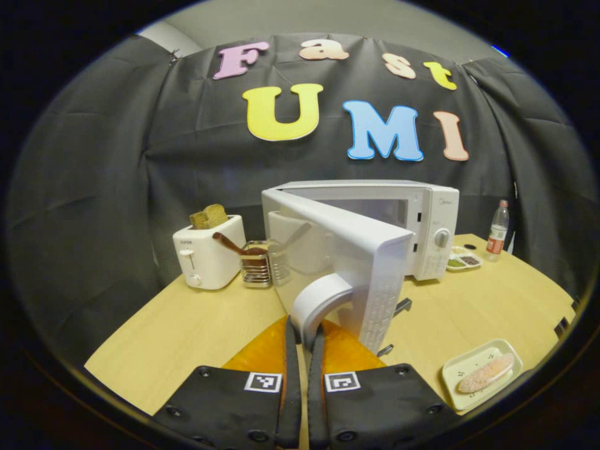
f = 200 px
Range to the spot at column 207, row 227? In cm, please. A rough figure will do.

50 cm.

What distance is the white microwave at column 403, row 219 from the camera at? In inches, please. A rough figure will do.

16 in.

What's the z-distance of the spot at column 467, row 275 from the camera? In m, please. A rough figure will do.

0.41 m.

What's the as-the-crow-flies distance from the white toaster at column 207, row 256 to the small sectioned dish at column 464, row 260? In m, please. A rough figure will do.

0.77 m.

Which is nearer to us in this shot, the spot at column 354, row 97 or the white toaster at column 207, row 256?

The white toaster at column 207, row 256.

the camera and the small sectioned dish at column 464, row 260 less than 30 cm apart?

Nope.

